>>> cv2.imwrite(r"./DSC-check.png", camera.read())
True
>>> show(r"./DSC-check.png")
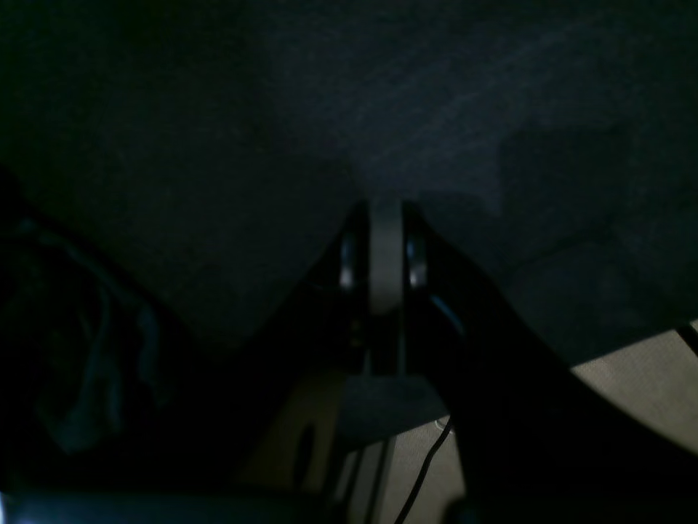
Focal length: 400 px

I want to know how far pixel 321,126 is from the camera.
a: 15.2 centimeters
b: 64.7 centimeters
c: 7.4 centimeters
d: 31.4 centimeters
a
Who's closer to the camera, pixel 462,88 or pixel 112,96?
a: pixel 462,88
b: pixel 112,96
a
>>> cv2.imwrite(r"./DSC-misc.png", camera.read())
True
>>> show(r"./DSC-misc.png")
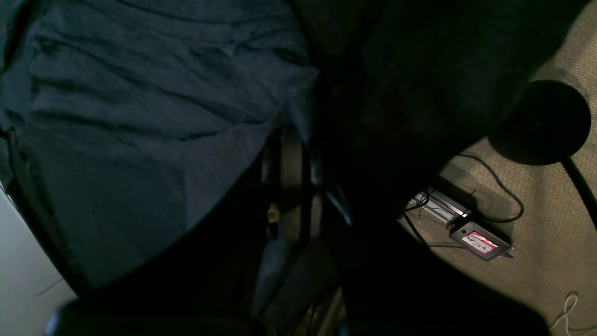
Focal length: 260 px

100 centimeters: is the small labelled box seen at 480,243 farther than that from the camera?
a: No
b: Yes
a
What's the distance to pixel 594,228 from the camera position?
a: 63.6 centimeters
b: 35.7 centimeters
a
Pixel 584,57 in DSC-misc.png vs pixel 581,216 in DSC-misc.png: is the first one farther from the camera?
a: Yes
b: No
b
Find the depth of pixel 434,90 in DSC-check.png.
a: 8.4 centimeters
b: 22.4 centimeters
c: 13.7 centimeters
c
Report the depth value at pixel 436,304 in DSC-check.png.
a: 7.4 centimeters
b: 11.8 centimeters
a
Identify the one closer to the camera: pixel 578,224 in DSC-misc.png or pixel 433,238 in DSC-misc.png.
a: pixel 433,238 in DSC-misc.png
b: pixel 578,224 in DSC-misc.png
b
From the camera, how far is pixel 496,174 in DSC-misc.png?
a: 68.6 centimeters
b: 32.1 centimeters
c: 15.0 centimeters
a
